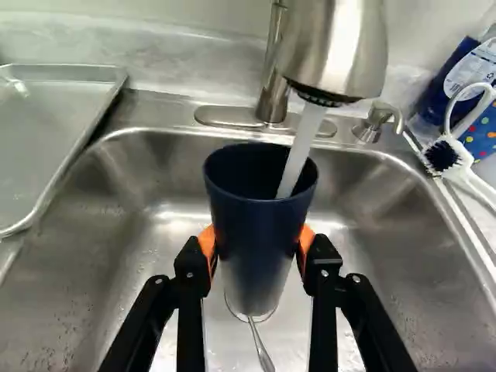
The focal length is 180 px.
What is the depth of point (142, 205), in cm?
37.2
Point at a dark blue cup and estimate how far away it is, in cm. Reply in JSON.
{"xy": [257, 226], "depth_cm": 10.9}
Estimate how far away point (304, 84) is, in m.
0.077
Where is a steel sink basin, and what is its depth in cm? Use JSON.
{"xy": [128, 204], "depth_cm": 33.2}
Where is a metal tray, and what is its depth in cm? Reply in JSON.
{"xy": [54, 105], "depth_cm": 28.6}
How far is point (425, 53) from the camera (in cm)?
33.5
